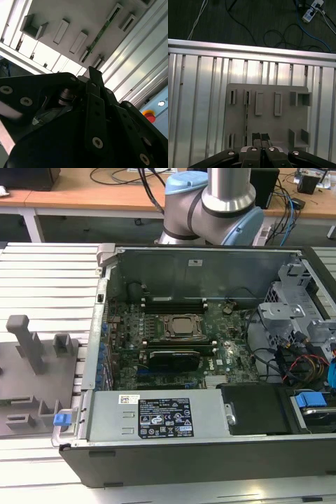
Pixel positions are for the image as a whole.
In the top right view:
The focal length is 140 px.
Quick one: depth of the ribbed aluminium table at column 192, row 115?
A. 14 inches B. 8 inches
A
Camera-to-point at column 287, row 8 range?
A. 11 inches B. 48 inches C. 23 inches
B
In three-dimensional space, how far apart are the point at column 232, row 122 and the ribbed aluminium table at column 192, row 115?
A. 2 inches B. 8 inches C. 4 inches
C
